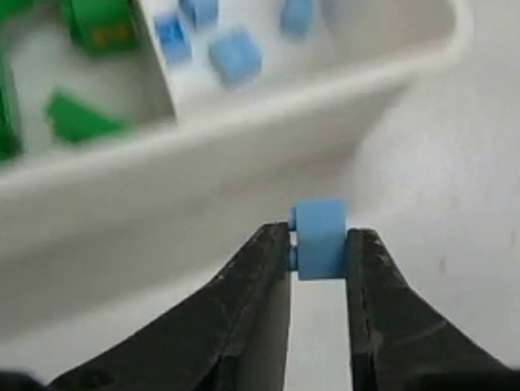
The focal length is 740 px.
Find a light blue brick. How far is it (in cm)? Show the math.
Pixel: (234, 54)
Opposite edges: (224, 35), (247, 81)
Size in the image = sqrt((247 - 224)^2 + (81 - 35)^2) = 51 px
Physical size: about 2.0 cm
Distance = focal length * physical size / size in the image = 740 * 2.0 / 51 = 29.0 cm
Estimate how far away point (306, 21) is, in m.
0.312
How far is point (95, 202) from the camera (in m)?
0.228
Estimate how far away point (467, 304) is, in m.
0.294
